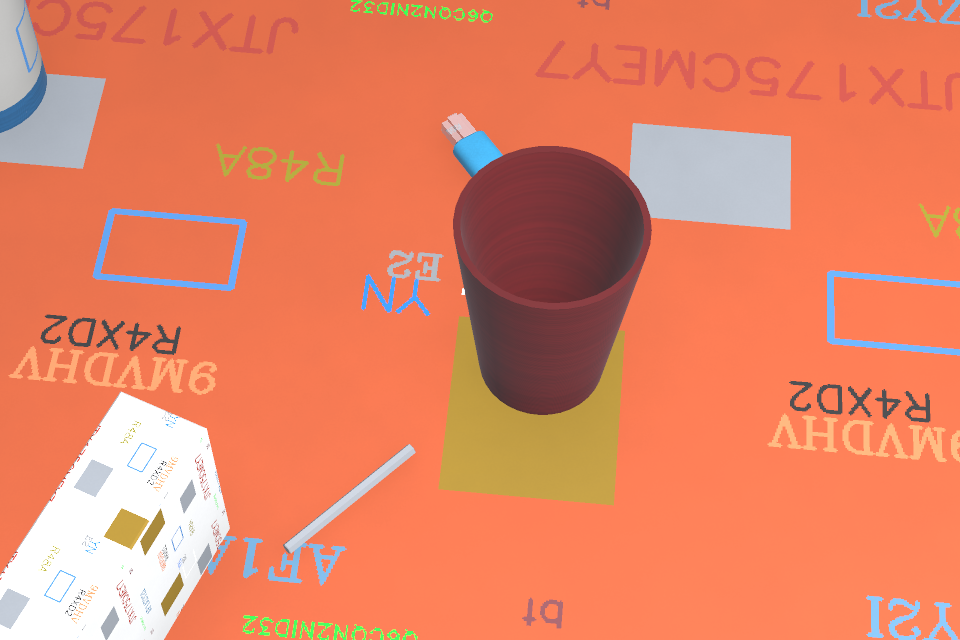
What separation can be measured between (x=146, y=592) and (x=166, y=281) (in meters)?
0.184

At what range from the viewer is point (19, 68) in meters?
0.879

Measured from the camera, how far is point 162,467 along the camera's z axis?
27.77 inches

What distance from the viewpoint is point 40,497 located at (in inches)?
31.42

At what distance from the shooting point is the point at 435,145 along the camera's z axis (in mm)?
900

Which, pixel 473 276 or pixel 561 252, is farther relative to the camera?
pixel 561 252

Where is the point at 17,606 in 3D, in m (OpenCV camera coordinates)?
(-0.168, 0.104, 0.675)

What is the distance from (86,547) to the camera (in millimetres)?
687

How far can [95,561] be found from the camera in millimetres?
685

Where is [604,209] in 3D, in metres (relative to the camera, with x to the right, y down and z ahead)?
(0.052, -0.046, 0.780)

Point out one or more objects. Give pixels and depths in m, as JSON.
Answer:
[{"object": "plug", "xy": [469, 144], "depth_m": 0.886}]

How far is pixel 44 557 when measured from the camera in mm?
685

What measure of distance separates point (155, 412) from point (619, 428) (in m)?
0.213

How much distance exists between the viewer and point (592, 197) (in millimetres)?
780

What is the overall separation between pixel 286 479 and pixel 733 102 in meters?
0.295

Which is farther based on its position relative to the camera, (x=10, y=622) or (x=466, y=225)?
(x=466, y=225)

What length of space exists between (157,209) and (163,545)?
0.213 meters

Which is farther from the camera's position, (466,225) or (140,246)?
(140,246)
